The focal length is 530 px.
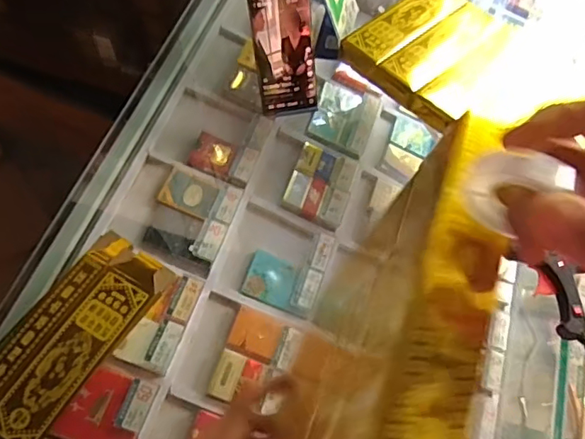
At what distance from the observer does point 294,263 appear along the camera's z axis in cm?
70.7

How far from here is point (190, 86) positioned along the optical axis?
0.78 m

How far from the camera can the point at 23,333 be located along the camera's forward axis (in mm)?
555

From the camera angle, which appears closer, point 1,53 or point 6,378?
point 6,378

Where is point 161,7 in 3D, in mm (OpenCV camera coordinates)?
(-299, -485, 1230)

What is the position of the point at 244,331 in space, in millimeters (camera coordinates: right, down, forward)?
(-59, 139, 656)

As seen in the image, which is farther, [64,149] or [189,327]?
[64,149]

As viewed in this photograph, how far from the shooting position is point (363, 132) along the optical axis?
81.1 centimetres

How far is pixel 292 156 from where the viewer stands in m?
0.77

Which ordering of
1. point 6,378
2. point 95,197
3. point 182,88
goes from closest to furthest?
point 6,378
point 95,197
point 182,88

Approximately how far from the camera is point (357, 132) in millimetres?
809

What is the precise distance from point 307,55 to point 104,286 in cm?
36.8

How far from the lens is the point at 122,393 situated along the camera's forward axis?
59.9 centimetres

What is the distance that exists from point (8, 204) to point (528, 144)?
71.53 inches

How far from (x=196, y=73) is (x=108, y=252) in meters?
0.32

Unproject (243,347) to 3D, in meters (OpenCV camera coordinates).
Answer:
(-0.060, 0.156, 0.646)

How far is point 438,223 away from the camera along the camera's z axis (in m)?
0.25

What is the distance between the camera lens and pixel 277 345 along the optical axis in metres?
0.65

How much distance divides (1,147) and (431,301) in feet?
5.79

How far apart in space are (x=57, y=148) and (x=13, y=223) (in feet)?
0.97

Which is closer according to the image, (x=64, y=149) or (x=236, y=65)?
(x=236, y=65)

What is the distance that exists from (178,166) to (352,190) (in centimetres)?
24.9

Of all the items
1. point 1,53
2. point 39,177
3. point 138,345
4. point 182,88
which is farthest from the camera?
point 39,177
